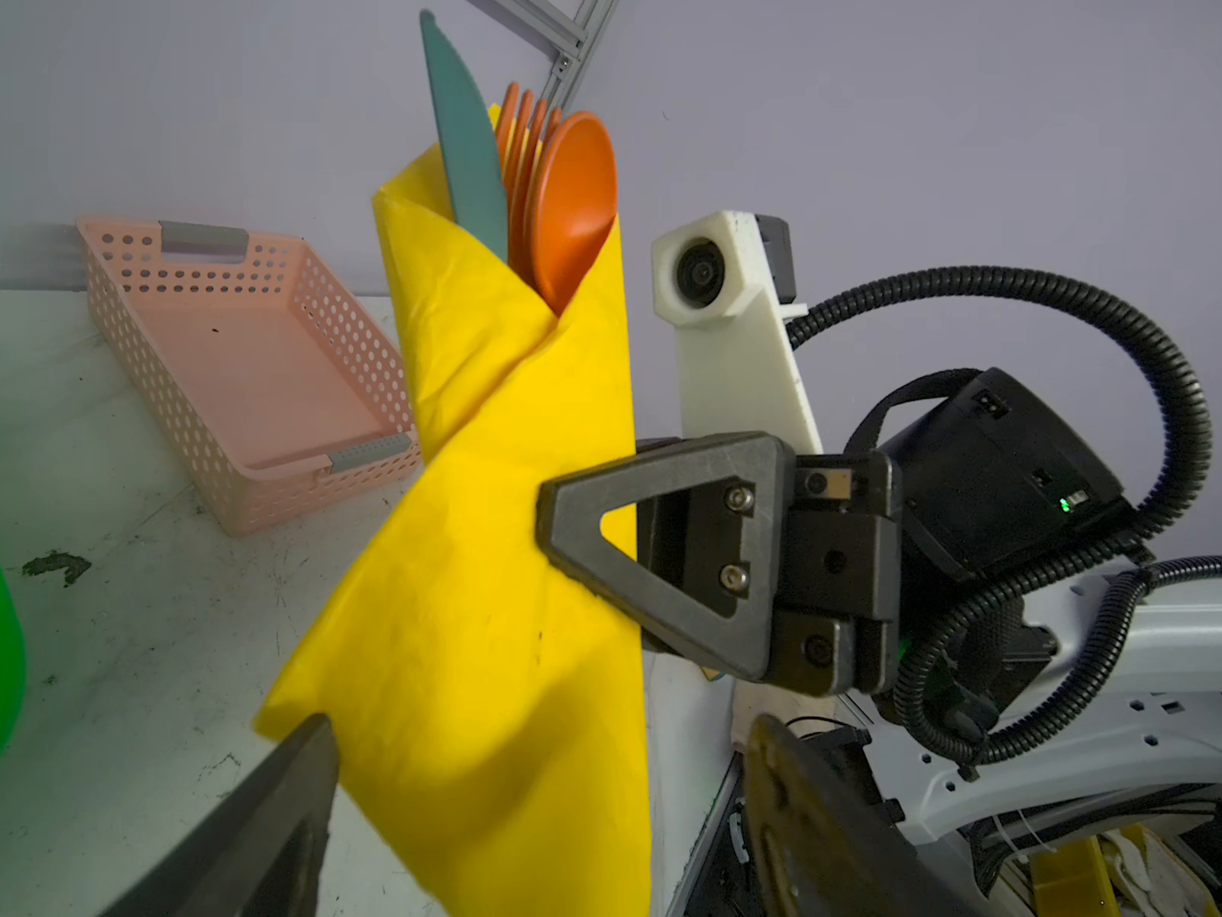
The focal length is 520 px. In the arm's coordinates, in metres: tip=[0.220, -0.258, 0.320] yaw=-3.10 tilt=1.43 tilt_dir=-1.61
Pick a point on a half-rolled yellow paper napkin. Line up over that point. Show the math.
Half-rolled yellow paper napkin: at (472, 670)
Spot straight below the gripper: (509, 782)
Gap right in the image ≈ -0.015 m
Gap up in the image ≈ 0.012 m
Image right, in the arm's axes = (cos(yaw), sin(yaw)) = (cos(-3.10), sin(-3.10)) = (-0.999, -0.042)
Image up, in the arm's axes = (-sin(yaw), cos(yaw)) = (0.042, -0.999)
Move = gap right * image right + gap up * image up = -0.015 * (-0.999, -0.042) + 0.012 * (0.042, -0.999) = (0.015, -0.011) m
Target = tip + move = (0.220, -0.258) + (0.015, -0.011) = (0.235, -0.269) m
Distance to move = sqrt(0.015^2 + (-0.011)^2) = 0.019 m
Lined up before moving (within 0.02 m)? 0.019 < 0.02, so yes
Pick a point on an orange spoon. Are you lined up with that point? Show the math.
Orange spoon: at (573, 189)
Spot straight below the gripper: (509, 782)
Gap right in the image ≈ -0.027 m, after correcting for the viewing angle (in raw pixels, the point is right of the landing spot)
Gap up in the image ≈ 0.099 m
Image right, in the arm's axes = (cos(yaw), sin(yaw)) = (cos(-3.10), sin(-3.10)) = (-0.999, -0.042)
Image up, in the arm's axes = (-sin(yaw), cos(yaw)) = (0.042, -0.999)
Move = gap right * image right + gap up * image up = -0.027 * (-0.999, -0.042) + 0.099 * (0.042, -0.999) = (0.031, -0.098) m
Target = tip + move = (0.220, -0.258) + (0.031, -0.098) = (0.251, -0.356) m
Distance to move = sqrt(0.031^2 + (-0.098)^2) = 0.103 m
Lined up (within 0.02 m)? 0.103 >= 0.02, so no
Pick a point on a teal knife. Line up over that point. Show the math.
Teal knife: at (467, 135)
Spot straight below the gripper: (509, 782)
Gap right in the image ≈ -0.055 m
Gap up in the image ≈ 0.088 m
Image right, in the arm's axes = (cos(yaw), sin(yaw)) = (cos(-3.10), sin(-3.10)) = (-0.999, -0.042)
Image up, in the arm's axes = (-sin(yaw), cos(yaw)) = (0.042, -0.999)
Move = gap right * image right + gap up * image up = -0.055 * (-0.999, -0.042) + 0.088 * (0.042, -0.999) = (0.059, -0.086) m
Target = tip + move = (0.220, -0.258) + (0.059, -0.086) = (0.279, -0.344) m
Distance to move = sqrt(0.059^2 + (-0.086)^2) = 0.104 m
Lined up before moving (within 0.02 m)? 0.104 >= 0.02, so no
